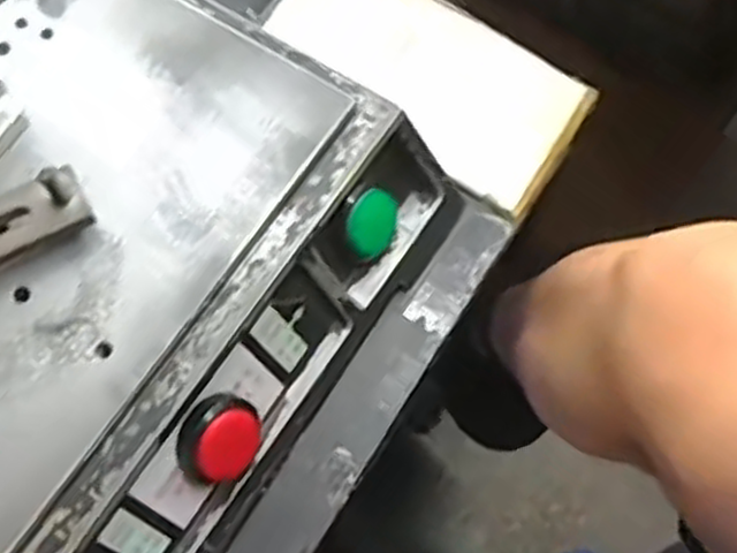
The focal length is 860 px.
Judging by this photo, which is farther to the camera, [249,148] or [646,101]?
[646,101]

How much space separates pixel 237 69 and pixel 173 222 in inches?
3.67

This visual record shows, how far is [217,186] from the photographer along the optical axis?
1.407 feet

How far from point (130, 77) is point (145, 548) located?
0.240m

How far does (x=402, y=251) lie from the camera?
495mm

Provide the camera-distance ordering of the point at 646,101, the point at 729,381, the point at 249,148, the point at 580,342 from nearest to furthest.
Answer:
the point at 729,381 < the point at 580,342 < the point at 249,148 < the point at 646,101

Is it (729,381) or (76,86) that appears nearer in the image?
(729,381)

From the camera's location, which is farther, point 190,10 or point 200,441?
point 190,10

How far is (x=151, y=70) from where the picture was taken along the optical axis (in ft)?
1.493

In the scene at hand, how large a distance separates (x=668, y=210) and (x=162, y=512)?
65.8 centimetres

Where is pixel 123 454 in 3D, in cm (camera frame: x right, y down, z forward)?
(-11.3, 8.2, 39.0)

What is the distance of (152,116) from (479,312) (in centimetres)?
33.6

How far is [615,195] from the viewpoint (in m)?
0.898

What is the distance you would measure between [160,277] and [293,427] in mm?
112

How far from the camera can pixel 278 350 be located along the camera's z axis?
1.477 ft

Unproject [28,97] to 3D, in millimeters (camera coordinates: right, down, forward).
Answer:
(-176, -91, 442)

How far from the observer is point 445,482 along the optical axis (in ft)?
3.658

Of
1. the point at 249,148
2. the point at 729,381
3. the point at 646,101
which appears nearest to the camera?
the point at 729,381

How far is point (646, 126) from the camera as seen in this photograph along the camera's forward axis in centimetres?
87.5

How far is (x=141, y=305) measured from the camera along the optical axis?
40.7 cm

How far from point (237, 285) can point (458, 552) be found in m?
0.782

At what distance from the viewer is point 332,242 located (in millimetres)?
468

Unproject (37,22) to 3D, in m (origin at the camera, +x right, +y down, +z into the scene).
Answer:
(-0.178, -0.135, 0.464)
